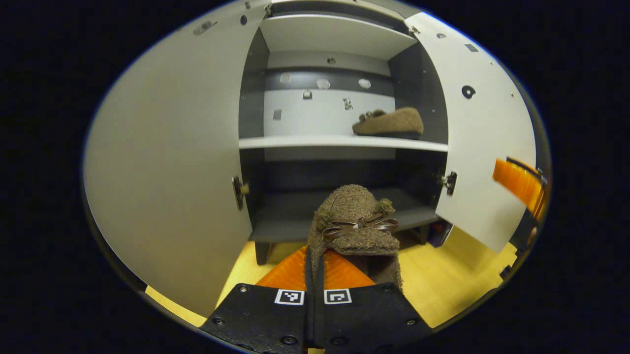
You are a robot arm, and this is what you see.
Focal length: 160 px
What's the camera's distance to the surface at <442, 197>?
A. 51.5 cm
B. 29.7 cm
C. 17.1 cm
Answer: B. 29.7 cm
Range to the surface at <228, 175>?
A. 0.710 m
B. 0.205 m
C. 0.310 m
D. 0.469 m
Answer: B. 0.205 m
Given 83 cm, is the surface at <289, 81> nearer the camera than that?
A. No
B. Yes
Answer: B. Yes
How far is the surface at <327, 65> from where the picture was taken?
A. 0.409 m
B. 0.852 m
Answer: A. 0.409 m
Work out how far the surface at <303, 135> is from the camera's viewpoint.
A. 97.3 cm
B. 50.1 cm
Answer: B. 50.1 cm
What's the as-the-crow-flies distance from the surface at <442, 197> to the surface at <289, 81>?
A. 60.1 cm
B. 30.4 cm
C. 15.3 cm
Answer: A. 60.1 cm
